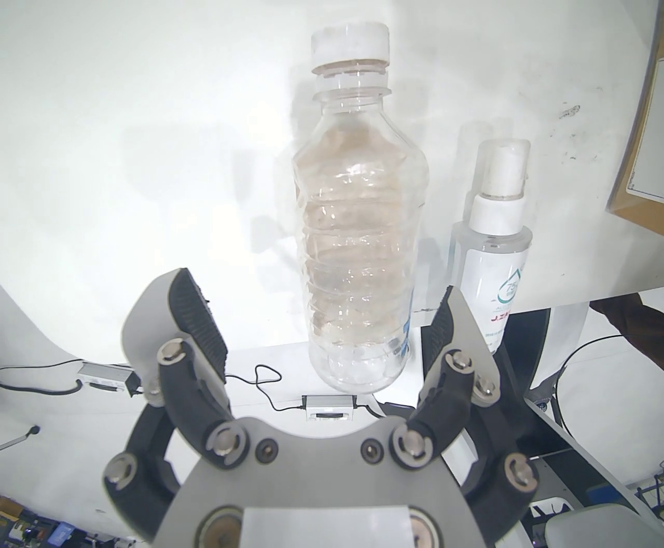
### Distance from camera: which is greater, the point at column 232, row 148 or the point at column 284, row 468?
the point at column 232, row 148

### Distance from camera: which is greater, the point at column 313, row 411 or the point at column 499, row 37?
the point at column 313, row 411

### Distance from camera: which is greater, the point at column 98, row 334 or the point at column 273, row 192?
the point at column 98, row 334

